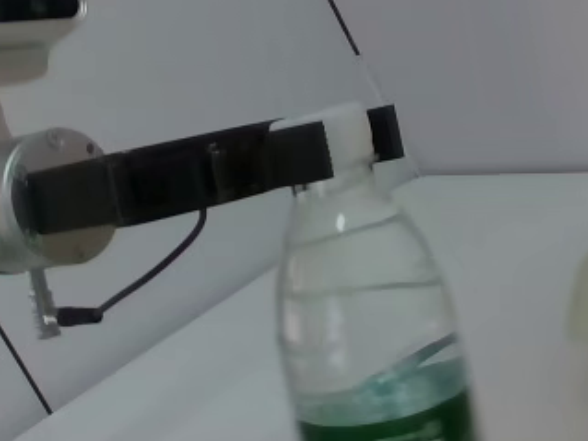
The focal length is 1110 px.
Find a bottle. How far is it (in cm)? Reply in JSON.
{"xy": [375, 362], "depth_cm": 37.8}
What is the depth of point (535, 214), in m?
0.800
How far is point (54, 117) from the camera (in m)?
0.936
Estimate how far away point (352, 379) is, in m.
0.381
